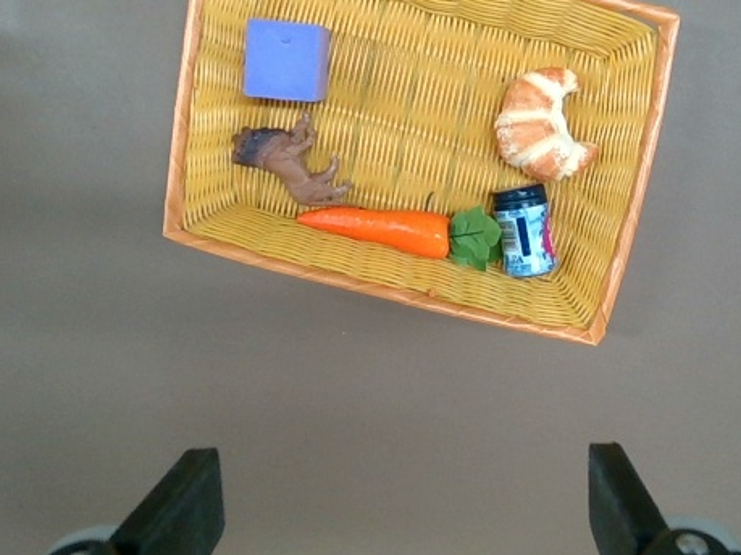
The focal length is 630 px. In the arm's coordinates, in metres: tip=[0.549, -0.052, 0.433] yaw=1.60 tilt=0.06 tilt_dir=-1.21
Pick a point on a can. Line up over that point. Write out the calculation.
Can: pixel (519, 208)
Going straight down, the gripper lands at: (458, 234)
Error right in the image ~ 0.053 m
Error up in the image ~ 0.022 m
Image right, in the arm's axes = (cos(yaw), sin(yaw)) = (cos(1.60), sin(1.60)) = (-0.029, 1.000)
Image up, in the arm's axes = (-sin(yaw), cos(yaw)) = (-1.000, -0.029)
Move = error right * image right + error up * image up = 0.053 * (-0.029, 1.000) + 0.022 * (-1.000, -0.029) = (-0.024, 0.052) m
New position = tip + move = (0.549, -0.052) + (-0.024, 0.052) = (0.525, 0.000) m
Distance to move = sqrt((-0.024)**2 + 0.052**2) = 0.057 m
Lined up before moving (within 0.02 m)? 0.057 >= 0.02, so no
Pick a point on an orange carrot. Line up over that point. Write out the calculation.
Orange carrot: pixel (418, 233)
Going straight down, the gripper lands at: (458, 234)
Error right in the image ~ -0.035 m
Error up in the image ~ 0.001 m
Image right, in the arm's axes = (cos(yaw), sin(yaw)) = (cos(1.60), sin(1.60)) = (-0.029, 1.000)
Image up, in the arm's axes = (-sin(yaw), cos(yaw)) = (-1.000, -0.029)
Move = error right * image right + error up * image up = -0.035 * (-0.029, 1.000) + 0.001 * (-1.000, -0.029) = (0.000, -0.035) m
New position = tip + move = (0.549, -0.052) + (0.000, -0.035) = (0.549, -0.087) m
Distance to move = sqrt(0.000**2 + (-0.035)**2) = 0.035 m
Lined up before moving (within 0.02 m)? 0.035 >= 0.02, so no
